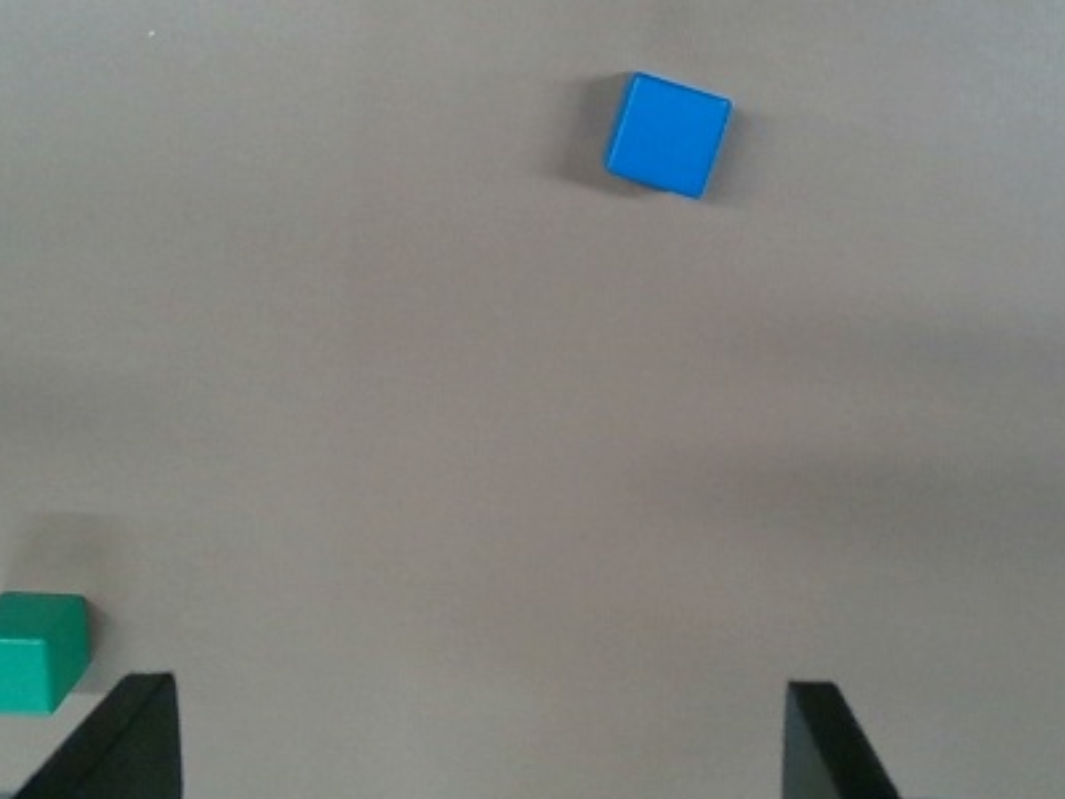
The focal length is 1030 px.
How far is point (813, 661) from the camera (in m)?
0.626
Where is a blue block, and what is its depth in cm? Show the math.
Pixel: (669, 129)
Edges: (618, 121), (717, 151)
Size in pixels = sqrt((717 - 618)**2 + (151 - 121)**2) = 103 px
Real size ~ 5.0 cm
Depth = focal length * real size / size in pixels = 1030 * 5.0 / 103 = 50.0 cm
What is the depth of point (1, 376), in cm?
57.3
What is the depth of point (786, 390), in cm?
58.2
